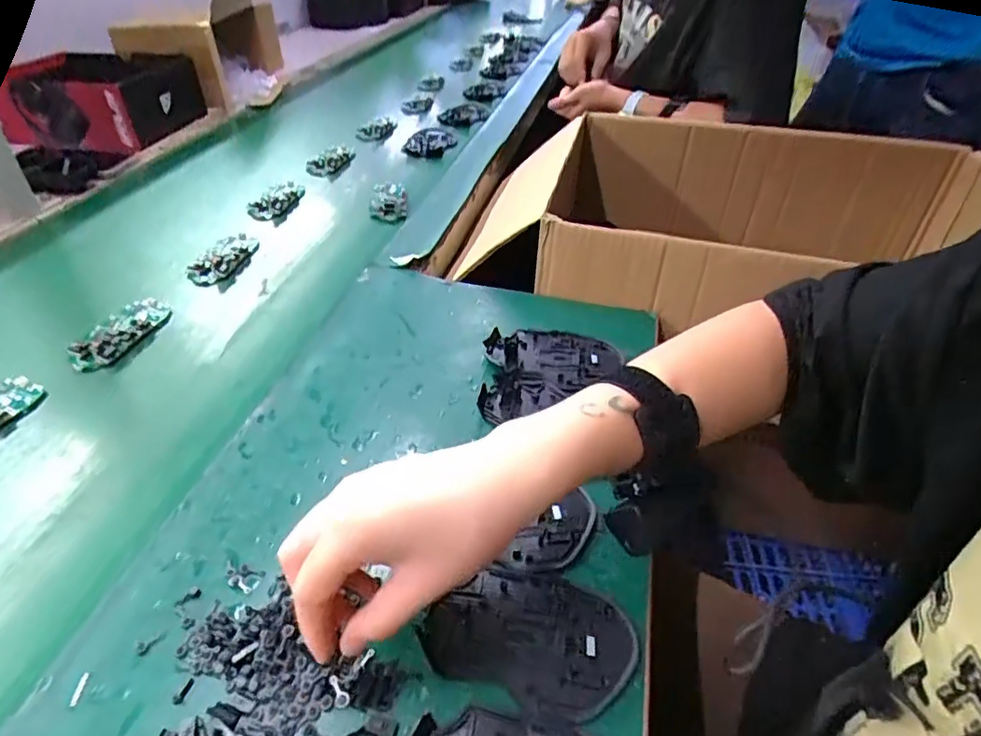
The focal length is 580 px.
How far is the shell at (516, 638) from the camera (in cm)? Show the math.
Edges: (437, 601), (630, 681)
True size ≈ 11.4 cm
Size in the image = sqrt((630 - 437)^2 + (681 - 601)^2) = 209 px
Depth = focal length * true size / size in the image = 580 * 11.4 / 209 = 31.6 cm
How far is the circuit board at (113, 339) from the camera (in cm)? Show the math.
Edges: (73, 368), (164, 304)
True size ≈ 9.9 cm
Size in the image = sqrt((164 - 73)^2 + (368 - 304)^2) = 111 px
Depth = focal length * true size / size in the image = 580 * 9.9 / 111 = 51.7 cm
